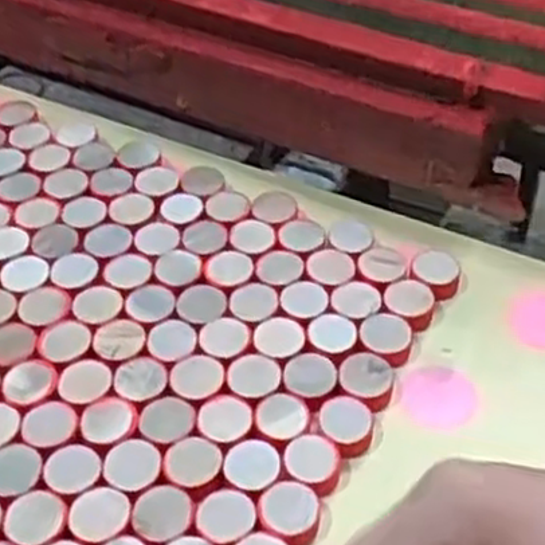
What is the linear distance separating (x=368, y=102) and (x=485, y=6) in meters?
0.091

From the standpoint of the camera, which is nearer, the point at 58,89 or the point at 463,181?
the point at 463,181

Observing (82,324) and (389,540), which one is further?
(82,324)

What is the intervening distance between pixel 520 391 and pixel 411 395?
0.045 m

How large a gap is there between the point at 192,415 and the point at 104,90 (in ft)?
0.790

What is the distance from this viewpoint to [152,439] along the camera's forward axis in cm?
37.9

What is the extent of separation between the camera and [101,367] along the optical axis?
1.318 feet

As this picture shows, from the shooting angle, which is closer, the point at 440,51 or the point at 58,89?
the point at 440,51

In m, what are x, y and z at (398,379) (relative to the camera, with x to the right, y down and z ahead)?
(0.053, 0.045, 0.407)

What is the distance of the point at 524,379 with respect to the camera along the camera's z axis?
40.5 cm

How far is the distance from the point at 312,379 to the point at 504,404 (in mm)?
80

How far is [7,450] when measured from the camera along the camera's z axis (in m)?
0.376

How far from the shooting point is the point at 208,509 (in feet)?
1.171

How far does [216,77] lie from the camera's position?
49.6 centimetres

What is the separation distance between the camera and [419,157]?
46.3cm

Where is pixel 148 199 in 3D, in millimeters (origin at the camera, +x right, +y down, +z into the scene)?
(-60, -36, 468)

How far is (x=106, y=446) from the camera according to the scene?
377mm

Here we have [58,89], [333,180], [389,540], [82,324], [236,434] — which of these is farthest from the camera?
[58,89]

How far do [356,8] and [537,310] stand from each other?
179 mm

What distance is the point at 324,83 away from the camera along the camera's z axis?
18.47 inches

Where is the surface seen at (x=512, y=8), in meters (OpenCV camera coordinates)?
(0.124, -0.137, 0.490)

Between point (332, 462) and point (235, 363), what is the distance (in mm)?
60

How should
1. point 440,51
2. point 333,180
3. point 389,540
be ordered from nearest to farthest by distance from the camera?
1. point 389,540
2. point 440,51
3. point 333,180
